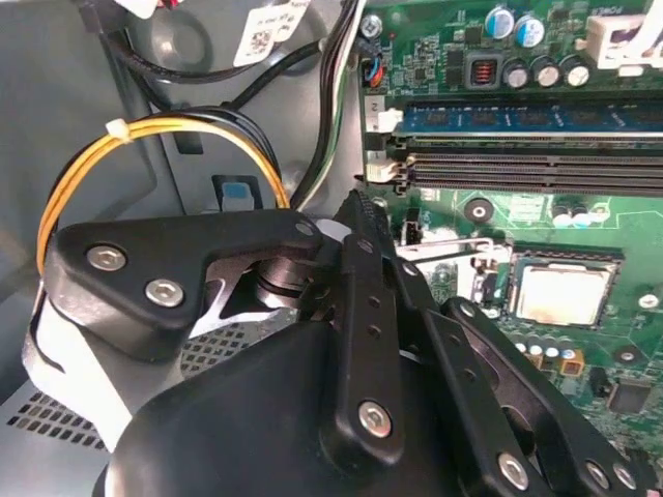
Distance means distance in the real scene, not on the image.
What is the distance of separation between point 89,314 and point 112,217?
0.429ft

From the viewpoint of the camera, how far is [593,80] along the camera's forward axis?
0.136m

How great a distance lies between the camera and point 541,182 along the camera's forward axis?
157 mm

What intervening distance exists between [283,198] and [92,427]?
100 millimetres

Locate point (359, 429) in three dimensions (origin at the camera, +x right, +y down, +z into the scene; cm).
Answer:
(0.4, 2.8, 6.1)

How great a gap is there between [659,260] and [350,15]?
0.155 meters

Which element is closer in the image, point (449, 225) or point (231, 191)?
point (449, 225)

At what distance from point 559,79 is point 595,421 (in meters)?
0.194

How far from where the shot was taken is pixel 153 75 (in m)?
0.116

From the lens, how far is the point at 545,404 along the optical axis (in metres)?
0.094

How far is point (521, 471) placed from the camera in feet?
0.220

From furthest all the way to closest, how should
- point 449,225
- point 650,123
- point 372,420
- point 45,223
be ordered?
point 449,225 > point 45,223 > point 650,123 > point 372,420

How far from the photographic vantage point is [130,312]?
6.7 centimetres

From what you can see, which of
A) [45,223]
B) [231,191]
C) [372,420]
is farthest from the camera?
[231,191]

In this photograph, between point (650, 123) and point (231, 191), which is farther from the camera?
point (231, 191)

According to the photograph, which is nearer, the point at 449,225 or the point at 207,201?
the point at 449,225

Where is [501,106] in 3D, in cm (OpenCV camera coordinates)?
(5.9, -4.8, 14.1)

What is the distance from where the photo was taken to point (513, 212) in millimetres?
172

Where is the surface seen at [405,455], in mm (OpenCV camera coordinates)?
(13, 36, 69)

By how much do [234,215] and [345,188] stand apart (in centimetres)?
10.0

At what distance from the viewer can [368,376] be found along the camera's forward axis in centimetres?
7.2

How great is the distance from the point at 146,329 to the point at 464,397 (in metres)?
0.059

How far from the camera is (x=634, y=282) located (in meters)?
0.174
